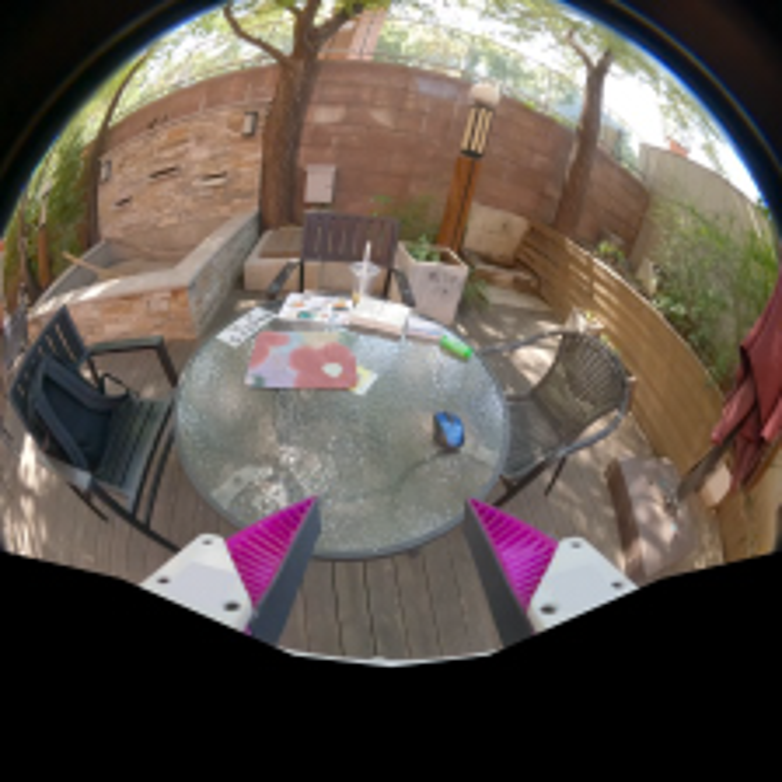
Need the red book's length. No need to be exact.
24 cm.
Which of these two is further from the camera: the wooden fence, the red book?
The wooden fence.
Give me the depth of the small blue mouse. No need to be exact.
58 cm.
